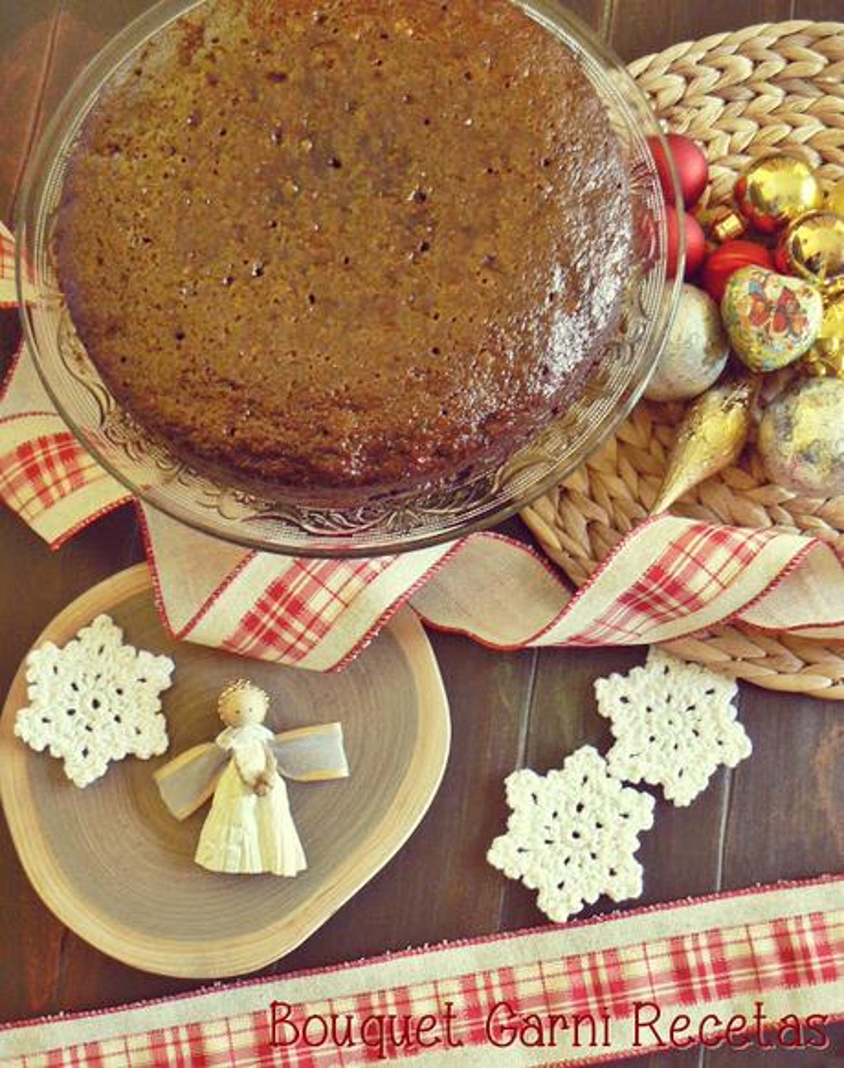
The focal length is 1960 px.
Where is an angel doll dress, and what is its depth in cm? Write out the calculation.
Position in the image: (250, 813)
Opposite edges: (241, 727), (255, 872)
Apparent span = √((255 − 241)² + (872 − 727)²) = 146 px
Real span ≈ 7.2 cm
Depth = focal length × real span ÷ apparent span = 1960 × 7.2 ÷ 146 = 96.7 cm
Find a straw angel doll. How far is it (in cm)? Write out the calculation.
Position in the image: (250, 784)
Opposite edges: (217, 870), (268, 698)
Apparent span = √((268 − 217)² + (870 − 698)²) = 179 px
Real span ≈ 8.9 cm
Depth = focal length × real span ÷ apparent span = 1960 × 8.9 ÷ 179 = 97.5 cm
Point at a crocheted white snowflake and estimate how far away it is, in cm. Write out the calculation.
Position in the image: (94, 701)
Opposite edges: (28, 744), (167, 657)
Apparent span = √((167 − 28)² + (744 − 657)²) = 164 px
Real span ≈ 8.3 cm
Depth = focal length × real span ÷ apparent span = 1960 × 8.3 ÷ 164 = 99.2 cm
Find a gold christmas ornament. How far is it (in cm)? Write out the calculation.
Position in the image: (709, 437)
Opposite edges: (654, 514), (751, 378)
Apparent span = √((751 − 654)² + (514 − 378)²) = 167 px
Real span ≈ 8.0 cm
Depth = focal length × real span ÷ apparent span = 1960 × 8.0 ÷ 167 = 93.9 cm
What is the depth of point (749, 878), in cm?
98.3
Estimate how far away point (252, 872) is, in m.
0.972
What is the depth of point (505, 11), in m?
0.865
